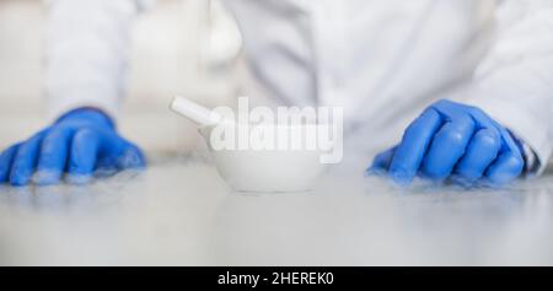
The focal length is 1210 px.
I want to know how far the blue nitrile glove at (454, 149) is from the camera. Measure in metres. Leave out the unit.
0.941

